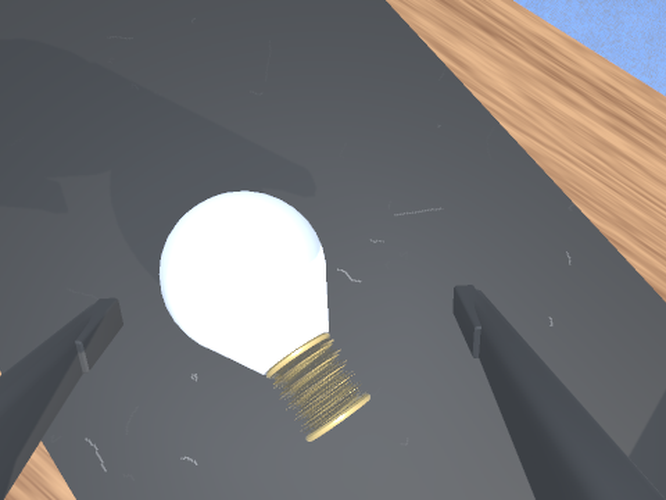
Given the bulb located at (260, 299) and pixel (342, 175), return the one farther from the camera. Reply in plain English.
Of the bulb located at (260, 299) and pixel (342, 175), the camera is farther from pixel (342, 175).

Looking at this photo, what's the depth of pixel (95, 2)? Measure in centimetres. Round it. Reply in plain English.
Measured from the camera, pixel (95, 2) is 25 cm away.

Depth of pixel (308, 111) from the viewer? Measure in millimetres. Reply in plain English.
The camera is separated from pixel (308, 111) by 234 mm.

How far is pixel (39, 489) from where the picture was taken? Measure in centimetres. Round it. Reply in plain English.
Along the camera's viewing axis, pixel (39, 489) is 19 cm out.

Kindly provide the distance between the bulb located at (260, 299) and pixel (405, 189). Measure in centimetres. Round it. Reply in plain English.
Straight-line distance, the bulb located at (260, 299) to pixel (405, 189): 9 cm.

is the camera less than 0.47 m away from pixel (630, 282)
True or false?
True

